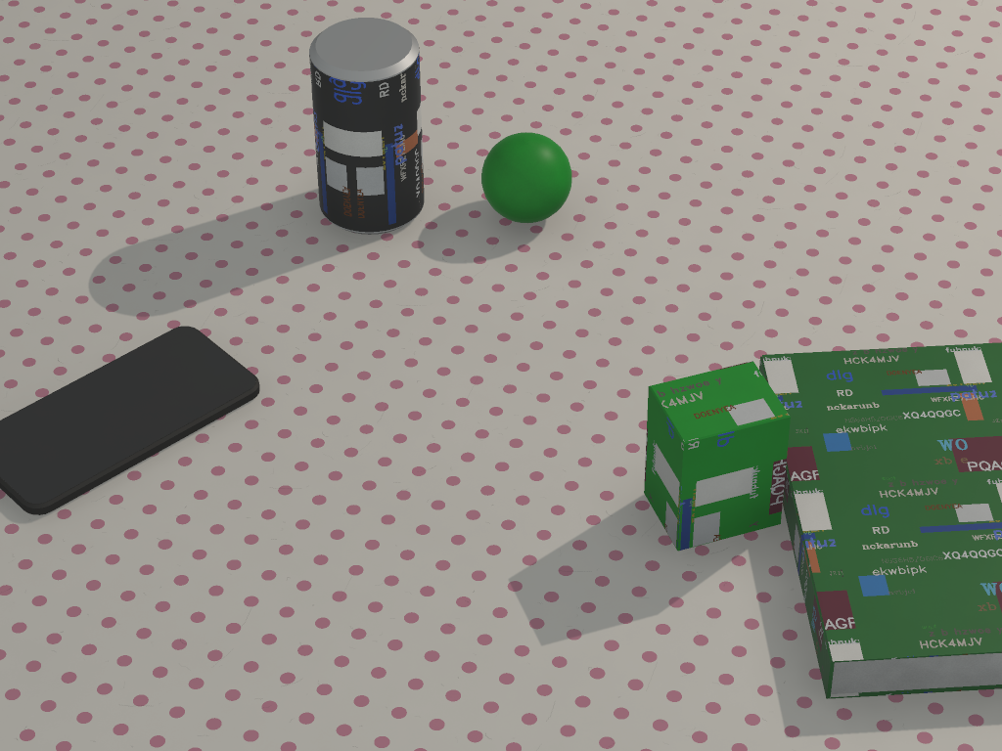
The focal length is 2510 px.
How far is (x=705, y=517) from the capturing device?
134.3 cm

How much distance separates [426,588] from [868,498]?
24.1 centimetres

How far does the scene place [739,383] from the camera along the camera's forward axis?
133.4cm

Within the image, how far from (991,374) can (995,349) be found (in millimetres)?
22

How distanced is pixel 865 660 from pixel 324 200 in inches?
19.39

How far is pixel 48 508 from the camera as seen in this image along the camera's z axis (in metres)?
1.37

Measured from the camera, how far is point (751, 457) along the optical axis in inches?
52.15

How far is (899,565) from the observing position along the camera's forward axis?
4.280 ft

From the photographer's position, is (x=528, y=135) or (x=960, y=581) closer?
(x=960, y=581)

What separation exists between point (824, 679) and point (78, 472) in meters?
0.43

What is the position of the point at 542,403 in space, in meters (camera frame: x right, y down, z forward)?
(0.024, 0.016, 1.444)

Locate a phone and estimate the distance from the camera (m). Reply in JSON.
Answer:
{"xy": [117, 418], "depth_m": 1.425}

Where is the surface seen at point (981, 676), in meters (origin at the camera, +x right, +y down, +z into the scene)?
(0.244, 0.152, 1.273)

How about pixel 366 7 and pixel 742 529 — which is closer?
pixel 742 529

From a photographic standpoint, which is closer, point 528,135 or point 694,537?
point 694,537

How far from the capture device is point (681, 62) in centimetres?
170.6

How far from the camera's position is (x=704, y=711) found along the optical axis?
126.7 centimetres

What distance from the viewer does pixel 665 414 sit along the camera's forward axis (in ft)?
4.32

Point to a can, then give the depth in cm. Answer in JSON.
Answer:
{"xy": [368, 124], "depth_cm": 150.5}
